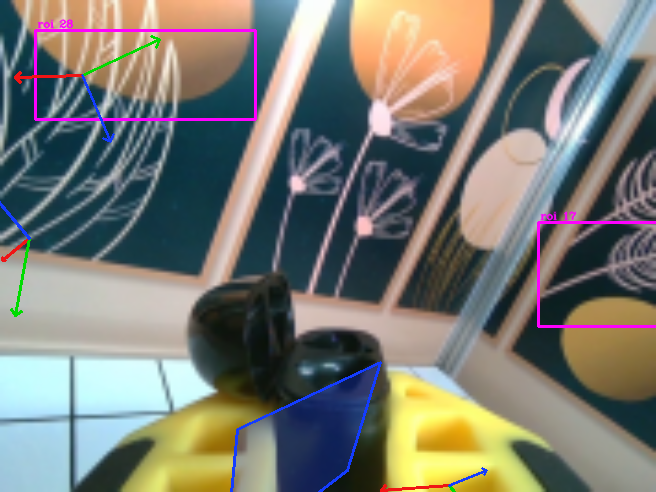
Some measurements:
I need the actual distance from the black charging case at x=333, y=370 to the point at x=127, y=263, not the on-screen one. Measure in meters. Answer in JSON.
{"result_m": 0.49}
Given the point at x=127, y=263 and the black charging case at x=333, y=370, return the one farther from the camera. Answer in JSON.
{"result": "point at x=127, y=263"}
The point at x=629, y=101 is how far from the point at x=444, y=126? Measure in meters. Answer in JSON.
{"result_m": 0.39}
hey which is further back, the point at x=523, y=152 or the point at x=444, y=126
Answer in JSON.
{"result": "point at x=523, y=152"}
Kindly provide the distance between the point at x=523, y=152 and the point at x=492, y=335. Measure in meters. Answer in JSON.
{"result_m": 0.39}
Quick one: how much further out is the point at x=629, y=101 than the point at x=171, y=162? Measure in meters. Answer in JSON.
{"result_m": 0.27}
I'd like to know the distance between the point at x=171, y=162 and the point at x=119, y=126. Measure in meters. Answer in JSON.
{"result_m": 0.07}
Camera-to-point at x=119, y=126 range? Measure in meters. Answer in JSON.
{"result_m": 0.44}
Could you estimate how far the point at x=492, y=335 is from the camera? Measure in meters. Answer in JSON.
{"result_m": 0.88}
